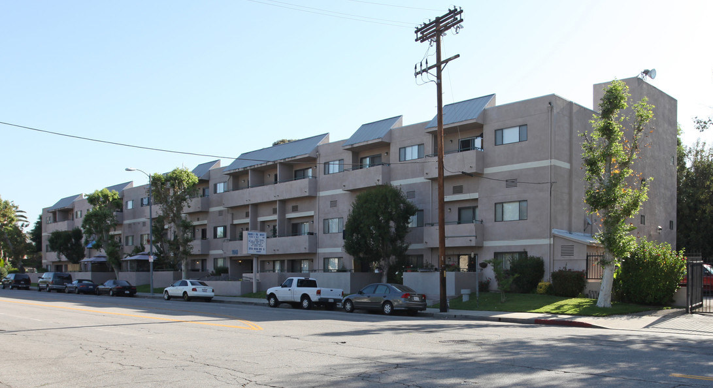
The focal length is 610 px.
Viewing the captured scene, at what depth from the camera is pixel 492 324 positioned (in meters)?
20.9

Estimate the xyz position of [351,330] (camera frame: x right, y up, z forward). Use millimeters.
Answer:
(-145, -3797, 17154)

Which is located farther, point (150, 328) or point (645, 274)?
point (645, 274)

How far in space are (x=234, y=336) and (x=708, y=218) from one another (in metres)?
44.3

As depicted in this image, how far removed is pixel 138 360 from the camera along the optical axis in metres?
11.7

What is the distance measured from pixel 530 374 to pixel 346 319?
12375 mm

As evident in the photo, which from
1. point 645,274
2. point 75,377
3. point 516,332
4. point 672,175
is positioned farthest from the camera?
point 672,175

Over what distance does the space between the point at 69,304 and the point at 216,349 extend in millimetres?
21447

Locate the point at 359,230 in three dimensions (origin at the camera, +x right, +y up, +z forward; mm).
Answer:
(156, -2136, 36353)

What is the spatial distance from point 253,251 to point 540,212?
61.7ft

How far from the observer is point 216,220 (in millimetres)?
54906

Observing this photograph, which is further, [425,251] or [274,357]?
[425,251]

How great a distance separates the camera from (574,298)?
27709 mm

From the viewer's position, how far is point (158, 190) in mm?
50098

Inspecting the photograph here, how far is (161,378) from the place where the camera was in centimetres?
972

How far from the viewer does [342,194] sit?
139 feet

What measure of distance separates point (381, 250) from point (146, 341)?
73.2ft

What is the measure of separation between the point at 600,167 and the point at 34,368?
69.8ft

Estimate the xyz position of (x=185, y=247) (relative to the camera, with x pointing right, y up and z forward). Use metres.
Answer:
(-13.93, -4.34, 50.20)

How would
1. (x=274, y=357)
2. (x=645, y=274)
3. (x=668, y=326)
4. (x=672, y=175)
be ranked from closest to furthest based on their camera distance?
1. (x=274, y=357)
2. (x=668, y=326)
3. (x=645, y=274)
4. (x=672, y=175)

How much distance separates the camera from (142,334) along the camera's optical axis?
53.5 feet

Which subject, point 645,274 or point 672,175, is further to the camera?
point 672,175

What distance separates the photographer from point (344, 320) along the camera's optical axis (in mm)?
21373
